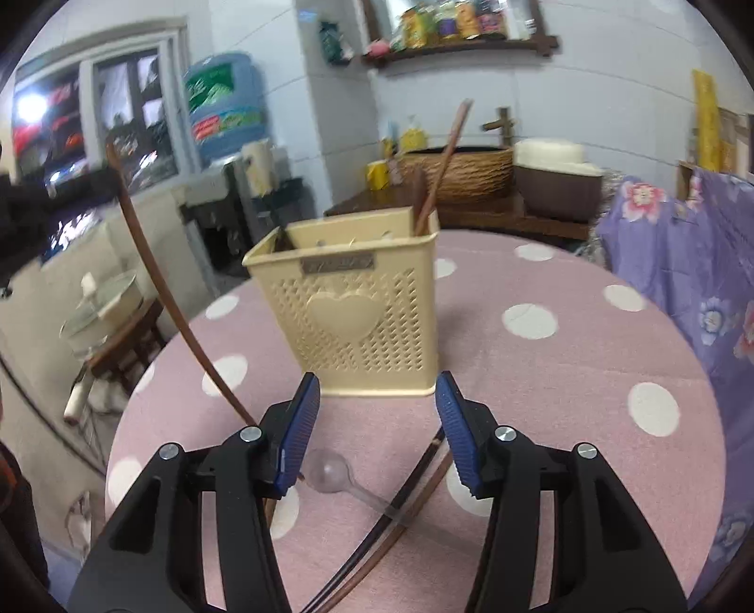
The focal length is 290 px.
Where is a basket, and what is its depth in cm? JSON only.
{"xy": [352, 299], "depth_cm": 20.6}
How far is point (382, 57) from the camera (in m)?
0.82
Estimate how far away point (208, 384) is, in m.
0.32
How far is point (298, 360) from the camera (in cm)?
26.1
